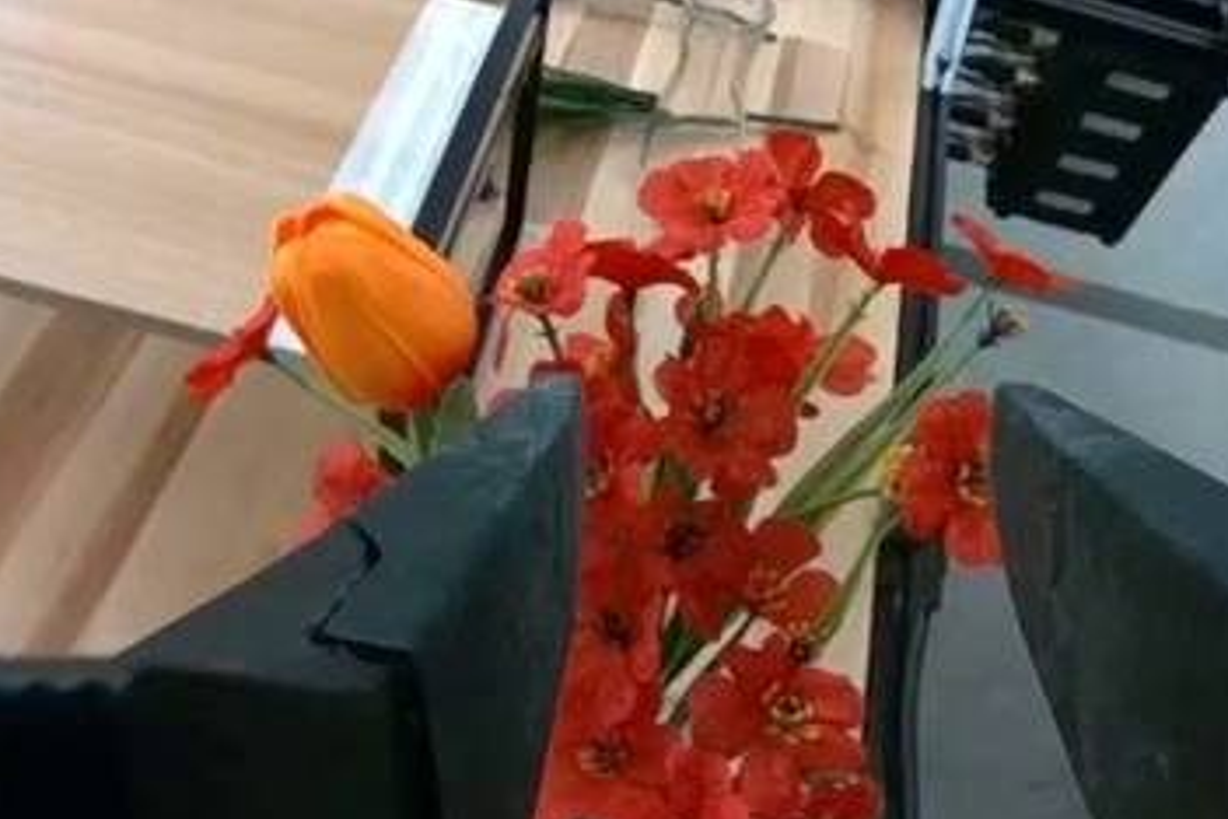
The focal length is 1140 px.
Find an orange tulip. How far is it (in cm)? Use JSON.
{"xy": [369, 299], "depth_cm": 20.9}
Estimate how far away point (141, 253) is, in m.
0.386
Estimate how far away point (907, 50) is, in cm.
77.8
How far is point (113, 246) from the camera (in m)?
0.385
